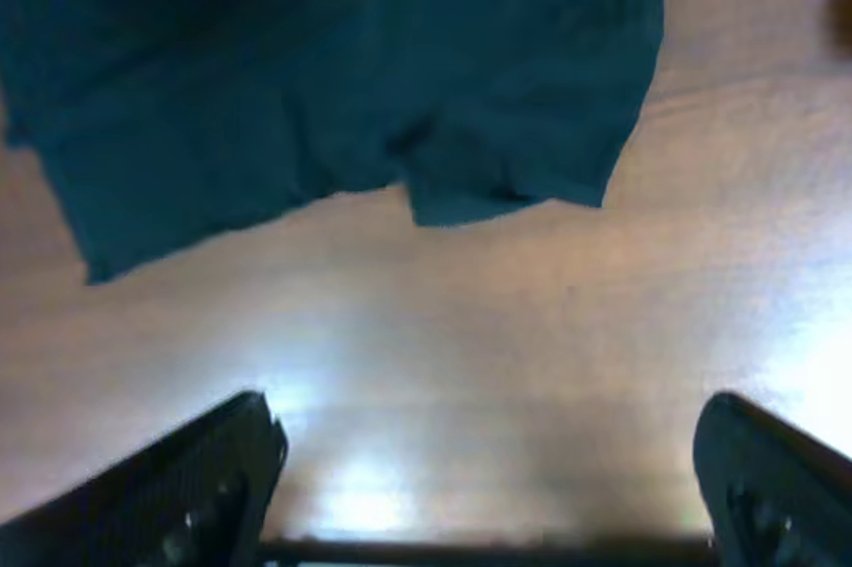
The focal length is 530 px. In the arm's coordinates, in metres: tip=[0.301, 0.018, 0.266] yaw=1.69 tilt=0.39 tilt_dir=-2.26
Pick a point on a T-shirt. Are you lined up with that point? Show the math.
T-shirt: at (208, 111)
Where the gripper would land: (600, 281)
Offset right in the image ≈ -0.304 m
Offset up in the image ≈ 0.124 m
Image right, in the arm's axes = (cos(yaw), sin(yaw)) = (cos(1.69), sin(1.69)) = (-0.119, 0.993)
Image up, in the arm's axes = (-sin(yaw), cos(yaw)) = (-0.993, -0.119)
Move = offset right × image right + offset up × image up = -0.304 × (-0.119, 0.993) + 0.124 × (-0.993, -0.119) = (-0.087, -0.317) m
New position = tip + move = (0.301, 0.018) + (-0.087, -0.317) = (0.214, -0.299) m
Length of the move = √((-0.087)² + (-0.317)²) = 0.329 m
Lined up (within 0.02 m)? 0.329 ≥ 0.02, so no
